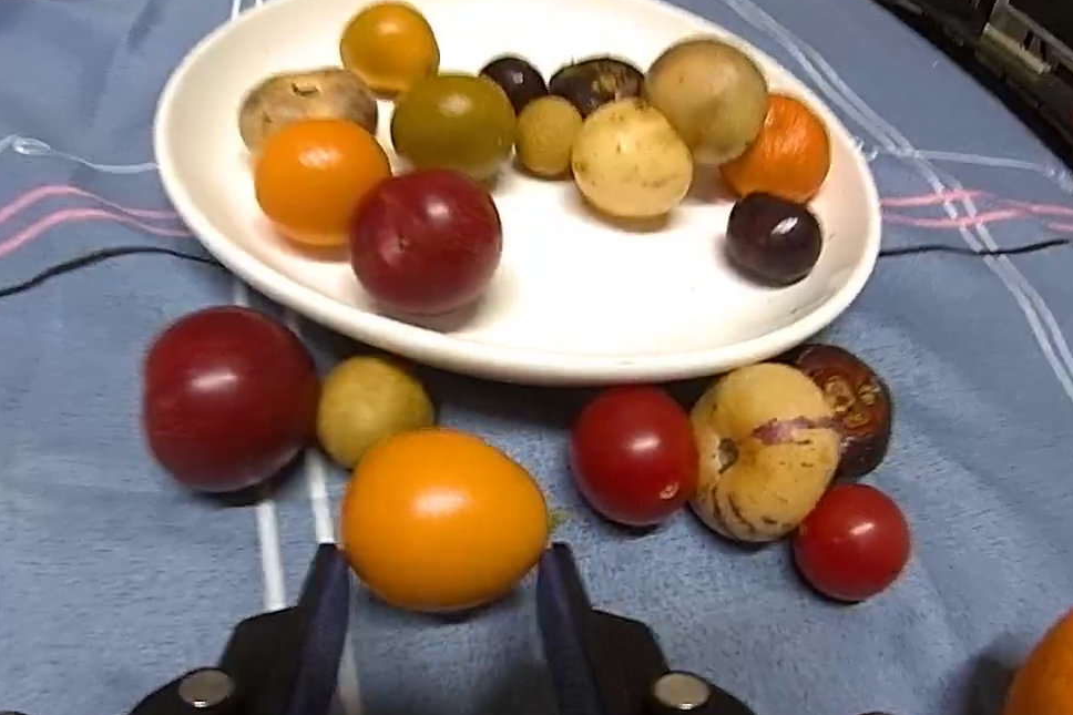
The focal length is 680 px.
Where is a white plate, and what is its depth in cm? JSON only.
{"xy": [591, 302], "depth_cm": 19.3}
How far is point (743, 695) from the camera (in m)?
0.129
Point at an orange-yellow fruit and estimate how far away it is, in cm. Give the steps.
Pixel: (442, 522)
Edge pixels: (355, 468), (520, 578)
Size in pixels = sqrt((520 - 355)^2 + (578 - 468)^2) = 198 px
Physical size ≈ 3.6 cm
Depth = focal length * physical size / size in pixels = 680 * 3.6 / 198 = 12.4 cm
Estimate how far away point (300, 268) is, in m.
0.187
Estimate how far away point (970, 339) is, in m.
0.198
